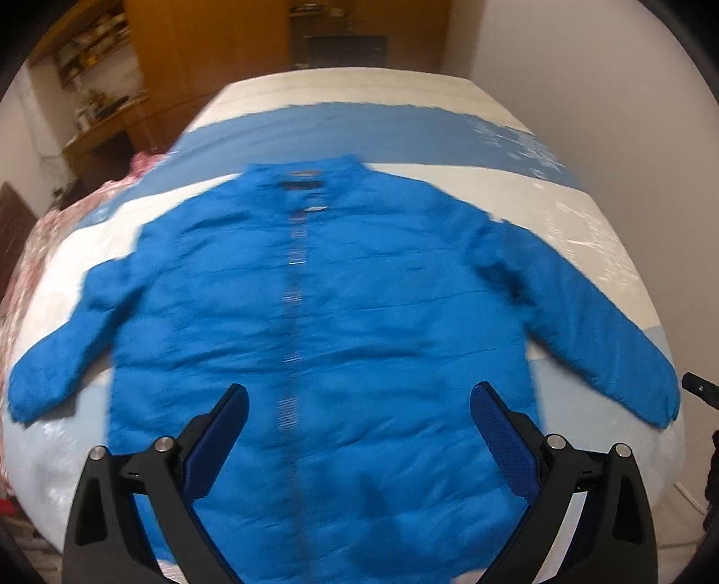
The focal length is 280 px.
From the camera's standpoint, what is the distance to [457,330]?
0.246 metres

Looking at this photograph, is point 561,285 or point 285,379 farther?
point 561,285

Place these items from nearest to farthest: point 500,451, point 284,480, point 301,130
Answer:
point 500,451
point 284,480
point 301,130

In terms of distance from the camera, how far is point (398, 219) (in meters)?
0.321

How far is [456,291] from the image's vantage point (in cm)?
26.9

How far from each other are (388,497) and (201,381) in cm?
18.5

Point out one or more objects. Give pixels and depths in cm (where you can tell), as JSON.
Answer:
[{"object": "bed", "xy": [517, 148], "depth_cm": 48.5}, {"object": "cluttered desk", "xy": [104, 121]}]

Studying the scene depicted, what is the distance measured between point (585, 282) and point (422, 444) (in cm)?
31.2

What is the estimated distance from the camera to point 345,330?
9.61 inches

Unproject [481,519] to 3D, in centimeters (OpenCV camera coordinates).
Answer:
(10.1, 17.6, 15.8)

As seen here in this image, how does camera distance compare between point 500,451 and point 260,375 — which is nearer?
point 500,451

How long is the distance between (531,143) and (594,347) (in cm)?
57.5

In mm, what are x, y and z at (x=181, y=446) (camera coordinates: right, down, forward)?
(-55, 44, 64)

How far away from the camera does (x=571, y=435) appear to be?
205 mm

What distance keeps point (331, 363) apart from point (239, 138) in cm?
49.8

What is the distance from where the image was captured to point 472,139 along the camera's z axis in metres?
0.474

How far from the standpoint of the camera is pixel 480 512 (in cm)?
16.2

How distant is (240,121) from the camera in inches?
19.44
